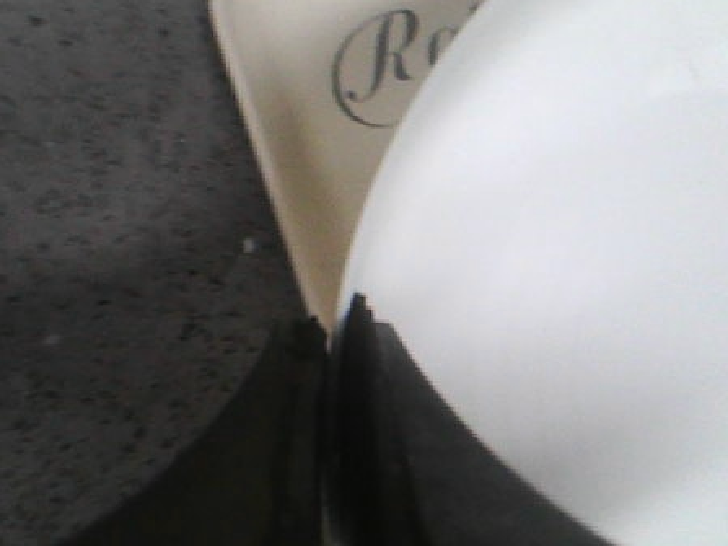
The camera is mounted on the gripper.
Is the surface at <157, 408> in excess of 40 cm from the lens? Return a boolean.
false

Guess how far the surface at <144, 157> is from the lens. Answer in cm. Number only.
19.9

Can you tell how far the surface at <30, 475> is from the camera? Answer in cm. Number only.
18.4

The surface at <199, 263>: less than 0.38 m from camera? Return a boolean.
true

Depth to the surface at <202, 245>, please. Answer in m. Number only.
0.200

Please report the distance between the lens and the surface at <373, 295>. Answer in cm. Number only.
14.6

